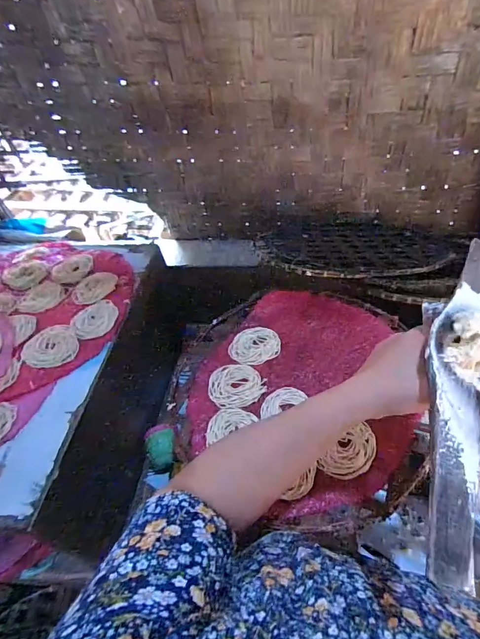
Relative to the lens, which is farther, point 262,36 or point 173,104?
point 173,104

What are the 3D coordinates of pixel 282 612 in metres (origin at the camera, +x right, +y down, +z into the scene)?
(0.030, 0.191, 0.238)

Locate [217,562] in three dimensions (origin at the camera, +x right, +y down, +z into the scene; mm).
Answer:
(-14, 181, 278)

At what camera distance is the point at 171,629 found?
21.0 cm

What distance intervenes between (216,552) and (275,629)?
74 millimetres

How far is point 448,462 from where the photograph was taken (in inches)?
8.67

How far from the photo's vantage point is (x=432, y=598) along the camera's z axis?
287 millimetres

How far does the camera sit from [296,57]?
667mm

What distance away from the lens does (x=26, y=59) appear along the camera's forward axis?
2.600 feet

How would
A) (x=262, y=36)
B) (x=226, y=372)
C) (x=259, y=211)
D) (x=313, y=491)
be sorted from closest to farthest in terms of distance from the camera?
(x=313, y=491) < (x=226, y=372) < (x=262, y=36) < (x=259, y=211)

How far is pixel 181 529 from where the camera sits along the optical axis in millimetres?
286

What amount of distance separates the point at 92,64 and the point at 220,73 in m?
0.246

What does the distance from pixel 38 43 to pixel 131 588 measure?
910mm

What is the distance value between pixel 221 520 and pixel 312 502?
0.513 feet

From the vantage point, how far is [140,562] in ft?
0.848

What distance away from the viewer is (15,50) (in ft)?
2.576

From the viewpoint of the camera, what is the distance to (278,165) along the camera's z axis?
0.841 metres

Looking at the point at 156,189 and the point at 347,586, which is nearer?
the point at 347,586

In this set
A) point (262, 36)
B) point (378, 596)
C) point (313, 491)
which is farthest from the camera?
point (262, 36)

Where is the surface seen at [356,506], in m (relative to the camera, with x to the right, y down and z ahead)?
(0.141, 0.221, 0.425)

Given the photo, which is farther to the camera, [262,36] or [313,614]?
[262,36]

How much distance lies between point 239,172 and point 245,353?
1.595 ft

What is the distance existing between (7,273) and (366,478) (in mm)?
724
